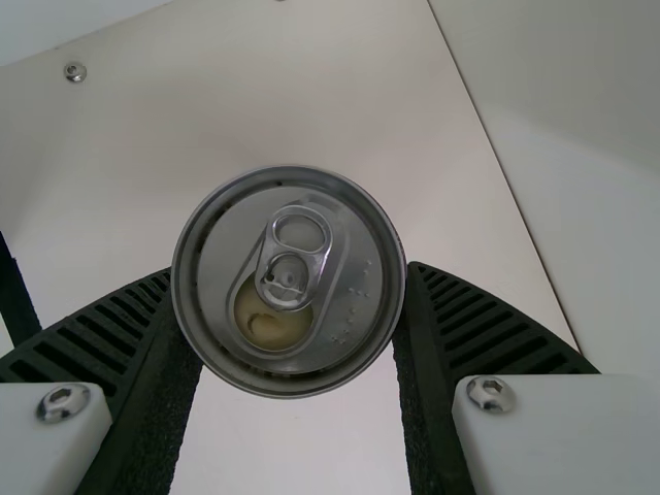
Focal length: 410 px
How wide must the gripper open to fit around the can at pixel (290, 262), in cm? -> 5.6
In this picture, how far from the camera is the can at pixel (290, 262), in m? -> 0.095
